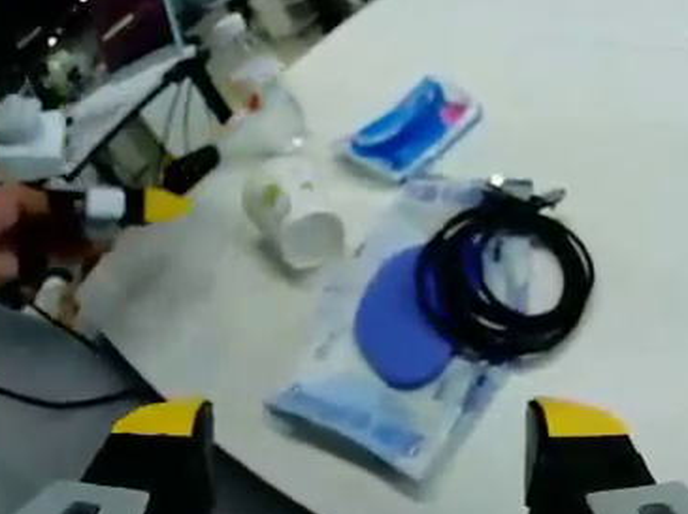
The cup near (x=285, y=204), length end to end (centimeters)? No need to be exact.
10 centimeters
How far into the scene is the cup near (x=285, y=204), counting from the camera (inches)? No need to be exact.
12 inches
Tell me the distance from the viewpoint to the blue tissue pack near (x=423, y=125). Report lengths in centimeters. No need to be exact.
38 centimeters
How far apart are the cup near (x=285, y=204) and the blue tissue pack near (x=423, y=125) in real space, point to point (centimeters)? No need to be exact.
17 centimeters
